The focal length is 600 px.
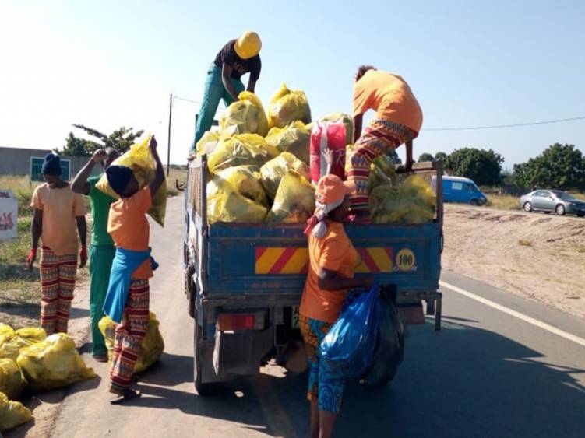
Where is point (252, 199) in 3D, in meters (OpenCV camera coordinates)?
(-0.31, -0.15, 4.73)

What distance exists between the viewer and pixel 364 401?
16.4 feet

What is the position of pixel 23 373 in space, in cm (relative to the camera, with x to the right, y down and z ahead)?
(-217, 125, 495)

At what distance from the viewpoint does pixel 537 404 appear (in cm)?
493

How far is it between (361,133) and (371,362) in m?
2.49

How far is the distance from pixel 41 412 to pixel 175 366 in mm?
1443

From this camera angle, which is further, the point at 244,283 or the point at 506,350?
the point at 506,350

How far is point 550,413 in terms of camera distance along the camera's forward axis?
15.5 feet

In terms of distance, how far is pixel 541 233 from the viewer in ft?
71.5

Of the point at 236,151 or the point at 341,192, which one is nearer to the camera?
the point at 341,192

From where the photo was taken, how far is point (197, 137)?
7753 mm

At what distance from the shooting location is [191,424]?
14.6ft

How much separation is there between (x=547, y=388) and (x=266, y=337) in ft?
8.98

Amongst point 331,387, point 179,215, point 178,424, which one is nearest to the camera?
point 331,387

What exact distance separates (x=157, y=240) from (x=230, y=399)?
1144cm

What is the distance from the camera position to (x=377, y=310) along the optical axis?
3.72 metres

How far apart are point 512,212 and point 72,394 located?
1077 inches

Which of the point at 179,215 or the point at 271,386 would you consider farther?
the point at 179,215

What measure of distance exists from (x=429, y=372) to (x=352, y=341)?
7.93 ft

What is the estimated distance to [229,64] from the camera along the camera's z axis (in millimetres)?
7660

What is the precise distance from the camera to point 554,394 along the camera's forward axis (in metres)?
5.16

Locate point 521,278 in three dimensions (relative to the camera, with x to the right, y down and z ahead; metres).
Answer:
(4.79, 1.25, 12.41)

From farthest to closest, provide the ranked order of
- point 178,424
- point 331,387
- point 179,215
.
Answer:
point 179,215 → point 178,424 → point 331,387
